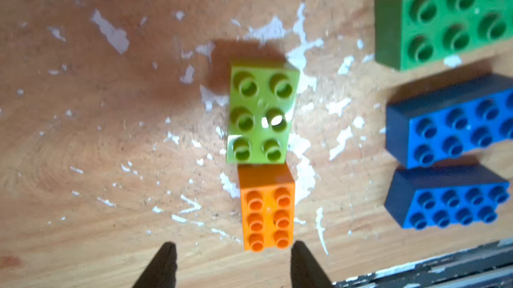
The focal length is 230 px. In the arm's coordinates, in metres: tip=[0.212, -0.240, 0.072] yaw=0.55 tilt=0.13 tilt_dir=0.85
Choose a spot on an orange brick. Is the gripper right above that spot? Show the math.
Orange brick: at (267, 208)
Going straight down, the gripper lands at: (221, 168)
Gap right in the picture: about 0.025 m
Gap up in the picture: about -0.015 m
Picture right, in the arm's axes = (cos(yaw), sin(yaw)) = (cos(0.55), sin(0.55)) = (0.853, 0.523)
Picture up, in the arm's axes = (-sin(yaw), cos(yaw)) = (-0.523, 0.853)
Move = gap right * picture right + gap up * picture up = 0.025 * (0.853, 0.523) + (-0.015) * (-0.523, 0.853) = (0.029, 0.000) m
New position = tip + move = (0.212, -0.240) + (0.029, 0.000) = (0.241, -0.240) m
Length of the move = sqrt(0.029^2 + 0.000^2) = 0.029 m
Lined up (within 0.02 m)? 0.029 >= 0.02, so no
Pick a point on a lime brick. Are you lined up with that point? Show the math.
Lime brick: at (260, 111)
Going straight down, the gripper lands at: (221, 168)
Gap right in the picture: about 0.017 m
Gap up in the picture: about 0.043 m
Picture right, in the arm's axes = (cos(yaw), sin(yaw)) = (cos(0.55), sin(0.55)) = (0.853, 0.523)
Picture up, in the arm's axes = (-sin(yaw), cos(yaw)) = (-0.523, 0.853)
Move = gap right * picture right + gap up * picture up = 0.017 * (0.853, 0.523) + 0.043 * (-0.523, 0.853) = (-0.008, 0.046) m
New position = tip + move = (0.212, -0.240) + (-0.008, 0.046) = (0.204, -0.194) m
Length of the move = sqrt((-0.008)^2 + 0.046^2) = 0.047 m
Lined up (within 0.02 m)? 0.047 >= 0.02, so no
